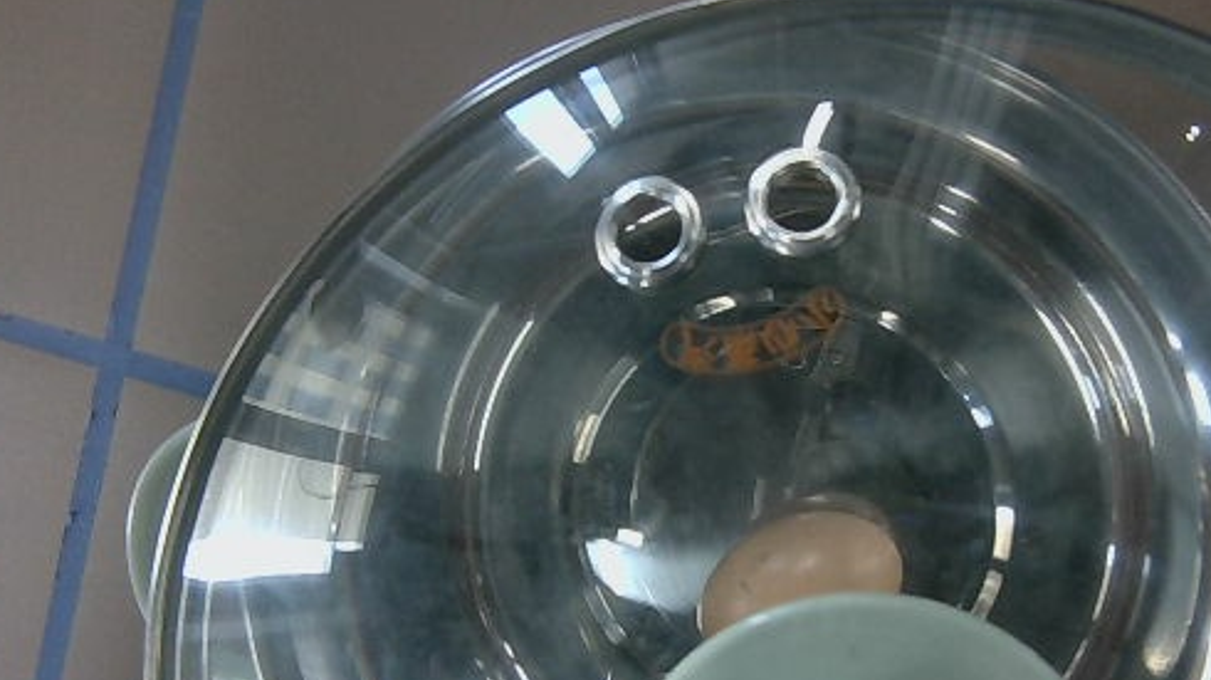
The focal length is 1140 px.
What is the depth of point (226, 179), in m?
0.396
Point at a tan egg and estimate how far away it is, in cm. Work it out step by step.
Position in the image: (814, 552)
Edges: (708, 583), (893, 541)
Size in pixels = √((893 − 708)² + (583 − 541)²) = 190 px
Actual size ≈ 4.8 cm
Distance = focal length × actual size ÷ size in pixels = 1140 × 4.8 ÷ 190 = 28.8 cm
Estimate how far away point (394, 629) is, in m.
0.236
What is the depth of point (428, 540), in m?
0.241
